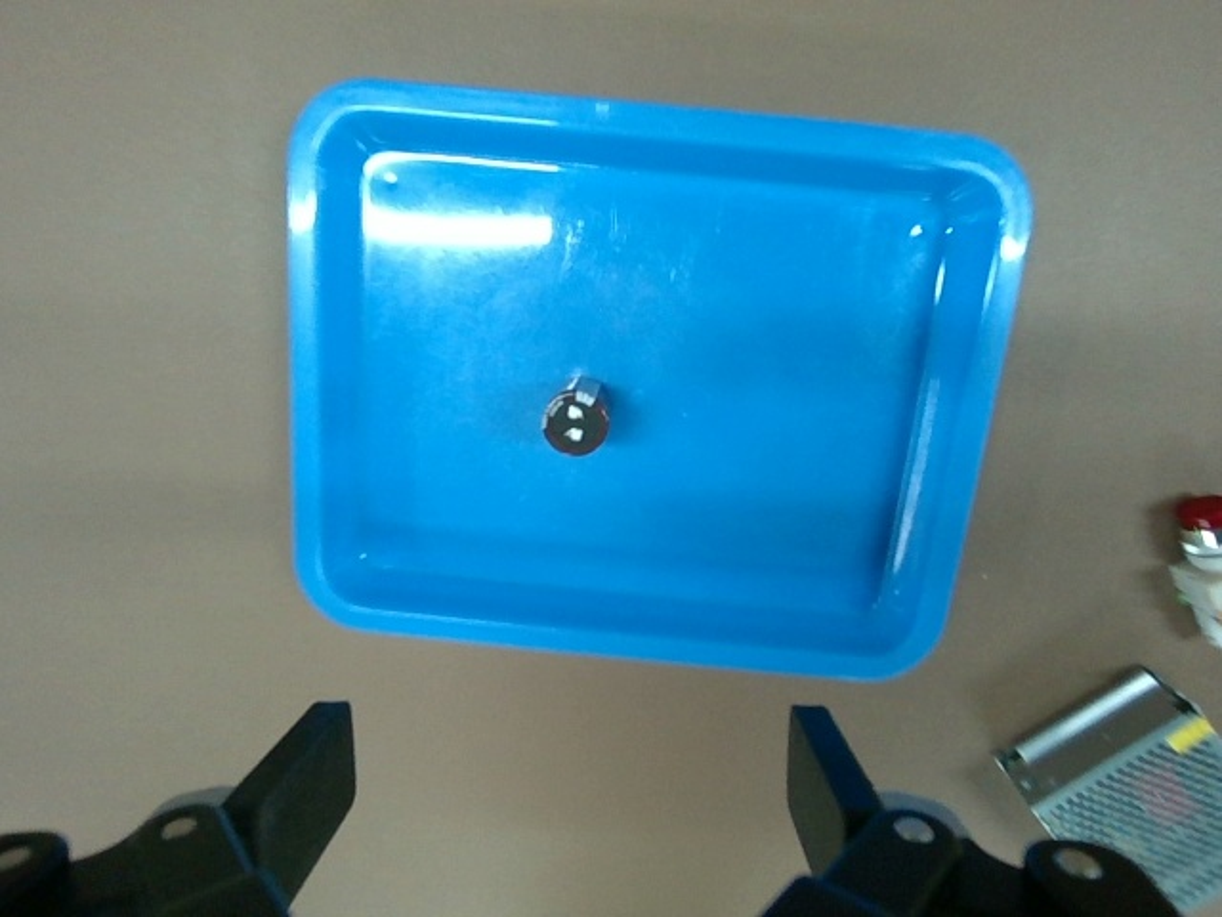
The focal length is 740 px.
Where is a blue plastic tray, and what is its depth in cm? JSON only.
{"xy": [783, 291], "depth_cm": 36.6}
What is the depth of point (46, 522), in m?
0.404
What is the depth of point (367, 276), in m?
0.367
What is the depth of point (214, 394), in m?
0.385
